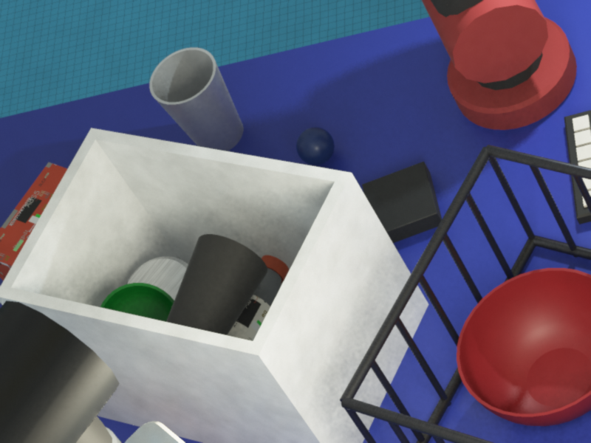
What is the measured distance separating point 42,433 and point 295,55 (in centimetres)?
115.8

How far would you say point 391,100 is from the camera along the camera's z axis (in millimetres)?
2492

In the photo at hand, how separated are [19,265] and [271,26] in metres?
1.735

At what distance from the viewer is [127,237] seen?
237.1 centimetres

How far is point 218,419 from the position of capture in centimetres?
224.8

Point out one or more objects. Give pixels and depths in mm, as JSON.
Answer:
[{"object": "cup", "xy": [216, 284], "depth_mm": 2224}, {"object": "bowl", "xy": [531, 348], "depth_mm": 2233}]

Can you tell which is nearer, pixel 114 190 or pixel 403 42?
pixel 114 190

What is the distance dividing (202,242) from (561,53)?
0.430m

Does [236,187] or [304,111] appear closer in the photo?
[236,187]

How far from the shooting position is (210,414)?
2.245 meters

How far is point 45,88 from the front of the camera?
4036mm

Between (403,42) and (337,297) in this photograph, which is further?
(403,42)

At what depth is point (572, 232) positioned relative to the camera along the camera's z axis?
7.557 ft

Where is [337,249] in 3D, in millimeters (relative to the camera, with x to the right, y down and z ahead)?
(39, 26, 2156)

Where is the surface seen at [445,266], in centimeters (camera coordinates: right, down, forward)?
(14.8, 4.4, 233.7)

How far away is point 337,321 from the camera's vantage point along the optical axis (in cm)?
217.6

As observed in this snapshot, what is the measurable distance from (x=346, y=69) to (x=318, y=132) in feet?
0.388

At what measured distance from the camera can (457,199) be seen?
217.0 cm
